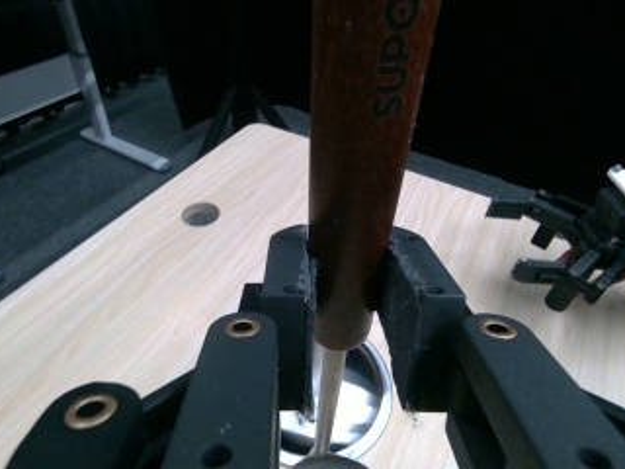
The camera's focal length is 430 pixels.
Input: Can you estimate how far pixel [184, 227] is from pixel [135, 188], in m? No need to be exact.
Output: 1.3
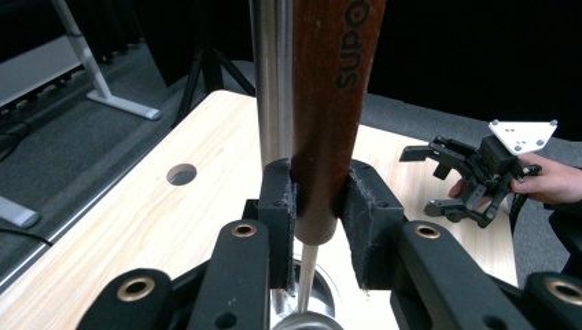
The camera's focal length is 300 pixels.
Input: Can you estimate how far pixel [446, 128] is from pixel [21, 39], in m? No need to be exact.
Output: 2.1
